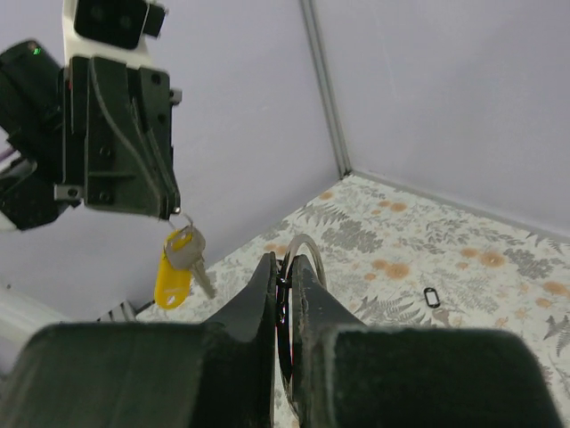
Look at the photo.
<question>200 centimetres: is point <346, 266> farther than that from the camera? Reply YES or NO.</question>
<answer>NO.</answer>
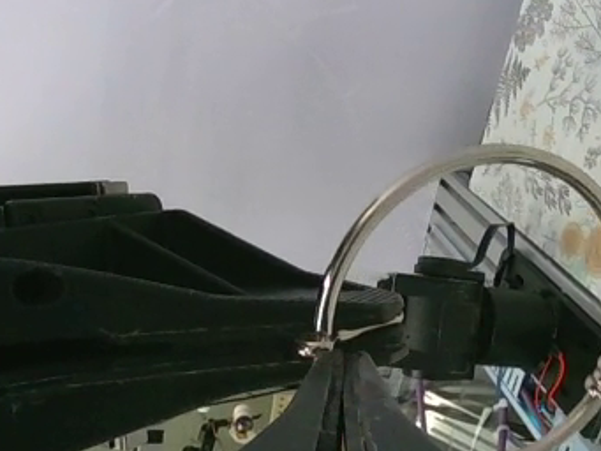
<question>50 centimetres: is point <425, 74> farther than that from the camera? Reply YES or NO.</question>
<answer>YES.</answer>
